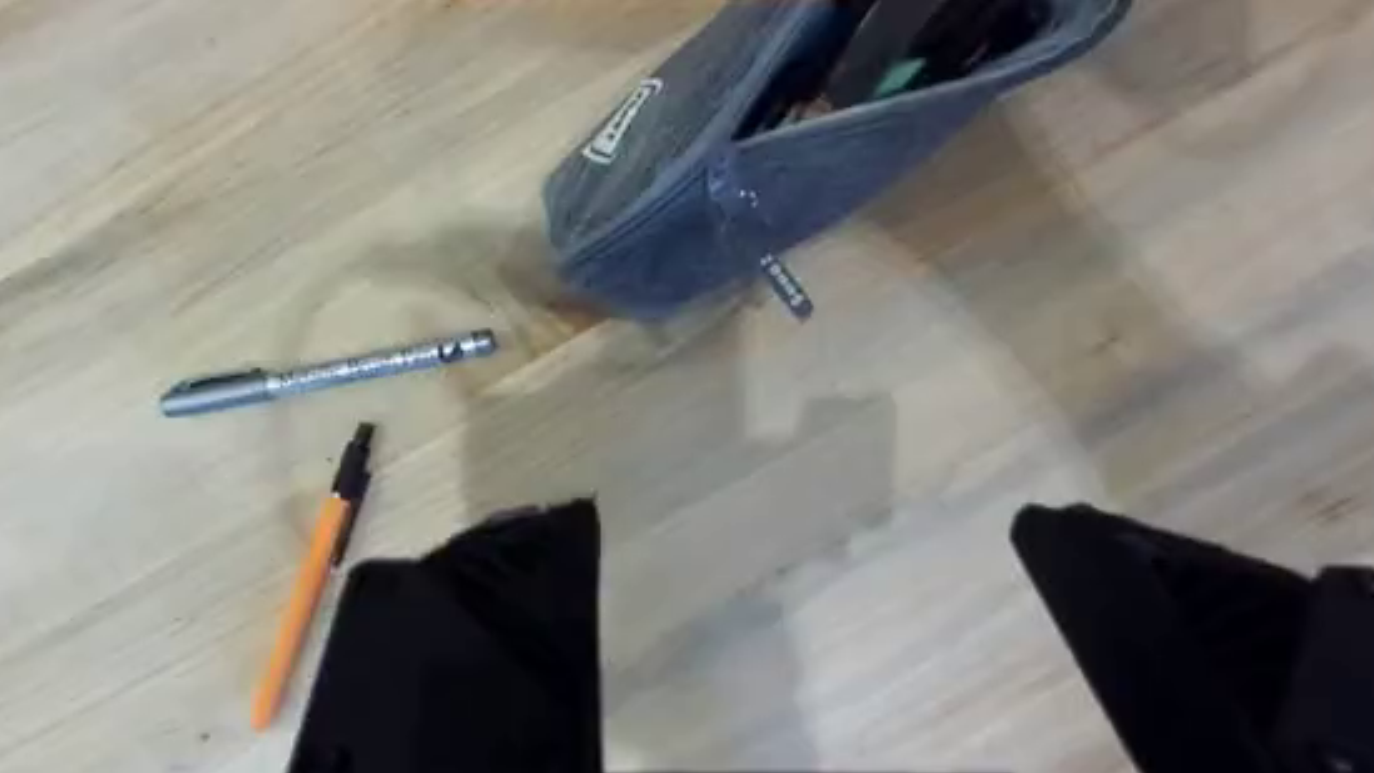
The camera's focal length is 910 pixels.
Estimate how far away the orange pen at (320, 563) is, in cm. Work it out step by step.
True size: about 14.6 cm
Opposite edges: (259, 730), (372, 425)
Size in pixels = sqrt((372 - 259)^2 + (730 - 425)^2) = 325 px
Depth = focal length * true size / size in pixels = 910 * 14.6 / 325 = 40.9 cm
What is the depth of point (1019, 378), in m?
0.41
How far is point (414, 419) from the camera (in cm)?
40.0
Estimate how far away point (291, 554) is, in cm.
40.3
